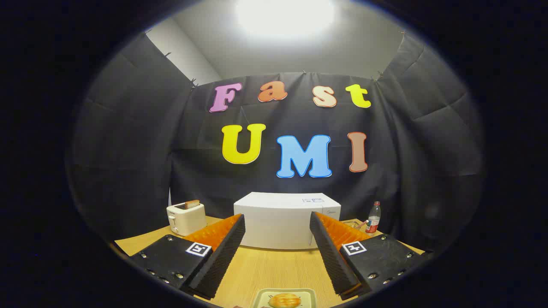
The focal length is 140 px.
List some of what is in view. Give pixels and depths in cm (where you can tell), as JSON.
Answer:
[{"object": "white microwave", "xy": [282, 220], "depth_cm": 44.8}, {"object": "pale plate", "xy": [261, 297]}, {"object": "plastic bottle", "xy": [373, 218], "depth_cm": 47.2}, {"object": "golden bun", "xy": [284, 300]}, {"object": "white toaster", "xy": [185, 218], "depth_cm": 45.2}]

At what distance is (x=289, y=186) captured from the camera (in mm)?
826

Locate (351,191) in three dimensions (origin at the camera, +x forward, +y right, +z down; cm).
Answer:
(77.2, 46.3, 22.9)

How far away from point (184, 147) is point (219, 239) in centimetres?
100.1

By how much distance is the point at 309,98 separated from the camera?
90.8 centimetres

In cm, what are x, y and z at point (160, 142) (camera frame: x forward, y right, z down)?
(70.4, -80.1, -13.3)

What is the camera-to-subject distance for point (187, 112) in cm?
91.4

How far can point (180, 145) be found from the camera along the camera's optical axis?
852 millimetres

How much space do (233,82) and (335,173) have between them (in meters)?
1.146

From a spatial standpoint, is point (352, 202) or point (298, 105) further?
point (298, 105)

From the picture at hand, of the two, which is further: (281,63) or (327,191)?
(281,63)

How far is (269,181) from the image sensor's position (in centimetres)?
83.9

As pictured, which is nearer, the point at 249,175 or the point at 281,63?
the point at 249,175

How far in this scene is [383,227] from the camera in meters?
0.640

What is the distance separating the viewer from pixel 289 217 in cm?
44.7

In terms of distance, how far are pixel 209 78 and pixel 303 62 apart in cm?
154.7

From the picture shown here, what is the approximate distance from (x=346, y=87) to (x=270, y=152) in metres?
0.866

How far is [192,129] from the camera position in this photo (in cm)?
89.7
